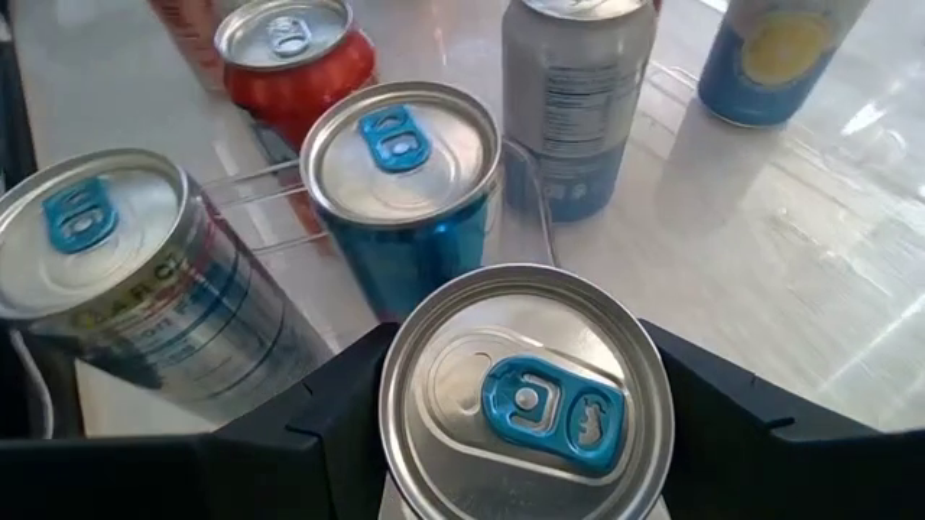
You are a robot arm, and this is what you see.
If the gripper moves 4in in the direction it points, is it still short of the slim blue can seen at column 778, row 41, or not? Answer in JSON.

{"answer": true}

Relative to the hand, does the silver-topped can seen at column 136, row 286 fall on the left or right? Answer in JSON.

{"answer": "left"}

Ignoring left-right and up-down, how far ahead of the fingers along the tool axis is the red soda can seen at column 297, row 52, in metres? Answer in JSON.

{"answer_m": 0.101}

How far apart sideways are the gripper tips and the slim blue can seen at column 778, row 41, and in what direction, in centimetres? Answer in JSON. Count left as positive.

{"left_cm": -15.8}

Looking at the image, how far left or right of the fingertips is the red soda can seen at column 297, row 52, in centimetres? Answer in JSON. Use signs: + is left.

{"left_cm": 7.8}

